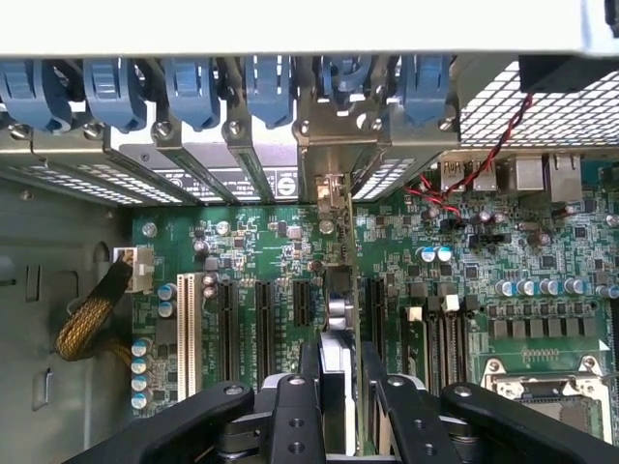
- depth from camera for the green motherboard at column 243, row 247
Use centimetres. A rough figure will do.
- The green motherboard at column 243, row 247 sits 22 cm from the camera.
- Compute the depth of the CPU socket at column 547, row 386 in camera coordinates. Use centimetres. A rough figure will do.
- Measured from the camera, the CPU socket at column 547, row 386 is 21 cm away.
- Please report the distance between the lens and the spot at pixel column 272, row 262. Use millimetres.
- The z-distance from the camera to the spot at pixel column 272, row 262 is 216 mm.
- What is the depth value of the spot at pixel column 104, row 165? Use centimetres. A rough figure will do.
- From where the picture was taken, the spot at pixel column 104, row 165 is about 12 cm away.
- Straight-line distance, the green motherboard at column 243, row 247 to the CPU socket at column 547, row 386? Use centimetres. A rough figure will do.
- The distance separating the green motherboard at column 243, row 247 and the CPU socket at column 547, row 386 is roughly 19 cm.
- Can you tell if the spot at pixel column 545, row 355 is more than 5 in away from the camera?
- yes
